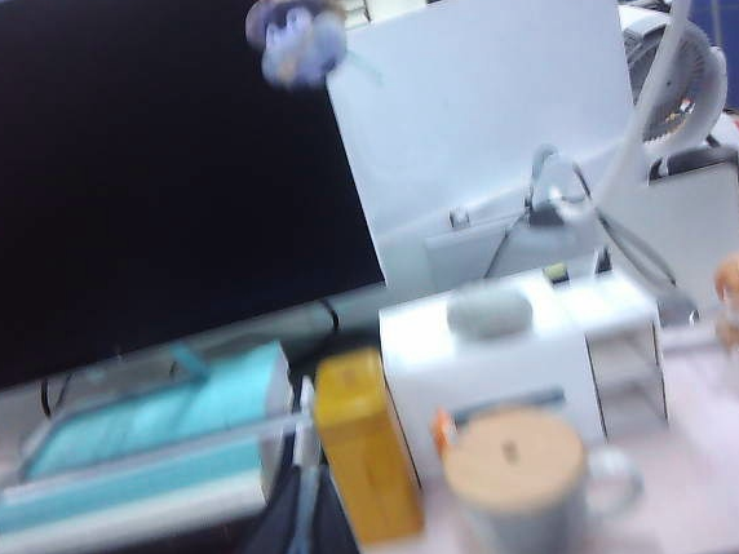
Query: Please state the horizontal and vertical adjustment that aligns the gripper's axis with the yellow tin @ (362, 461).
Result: Right: 0.3 centimetres, then down: 30.9 centimetres.
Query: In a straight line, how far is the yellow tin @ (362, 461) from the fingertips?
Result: 39.5 centimetres.
